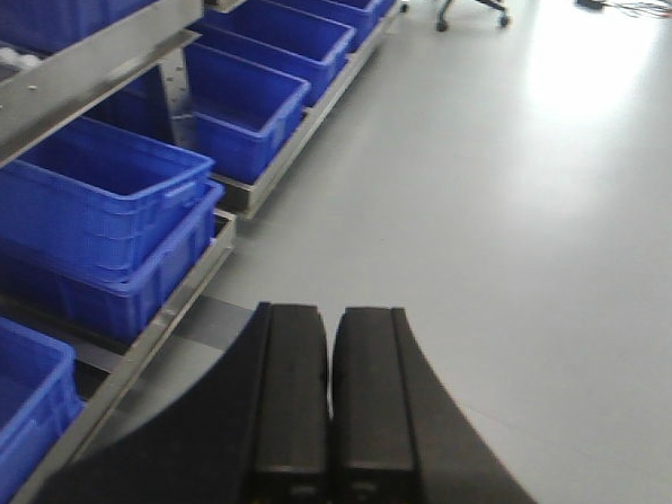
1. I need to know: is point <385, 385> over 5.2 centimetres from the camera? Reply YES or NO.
YES
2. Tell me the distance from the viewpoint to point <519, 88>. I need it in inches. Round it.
102 inches
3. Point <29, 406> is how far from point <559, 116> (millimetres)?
2287 millimetres
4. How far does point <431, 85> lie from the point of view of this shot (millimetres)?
2543 millimetres
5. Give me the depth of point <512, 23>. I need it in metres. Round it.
3.34 metres
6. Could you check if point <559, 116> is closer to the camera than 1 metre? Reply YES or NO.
NO
